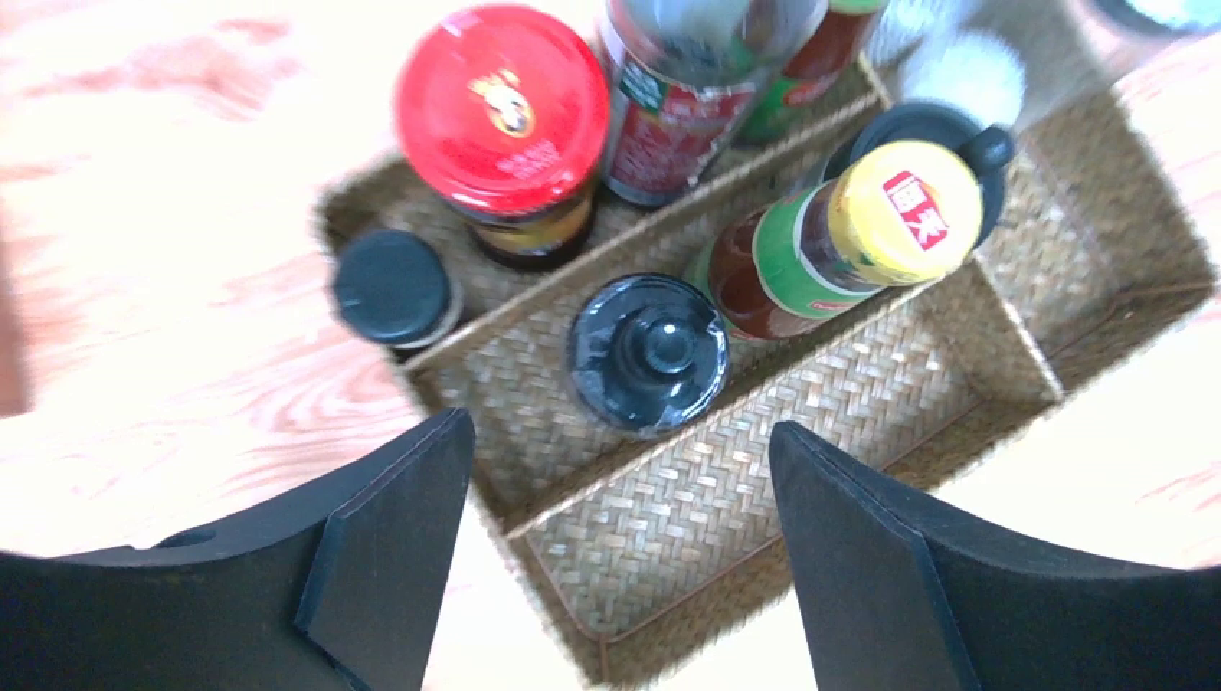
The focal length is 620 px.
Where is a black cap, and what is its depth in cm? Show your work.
Pixel: (392, 281)
Edge pixels: (336, 272), (450, 302)
Span in the image = sqrt((450 - 336)**2 + (302 - 272)**2) = 118 px
Physical span ~ 4.0 cm
Depth = focal length * physical span / span in the image = 620 * 4.0 / 118 = 21.0 cm
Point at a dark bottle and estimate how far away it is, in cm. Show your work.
Pixel: (647, 339)
Edge pixels: (603, 420), (692, 287)
Span in the image = sqrt((692 - 603)**2 + (420 - 287)**2) = 160 px
Physical span ~ 5.6 cm
Depth = focal length * physical span / span in the image = 620 * 5.6 / 160 = 21.7 cm
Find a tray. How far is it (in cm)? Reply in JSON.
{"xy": [634, 524], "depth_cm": 32.4}
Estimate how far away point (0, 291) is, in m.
0.30
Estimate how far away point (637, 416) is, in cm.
21.4
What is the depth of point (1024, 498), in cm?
34.0
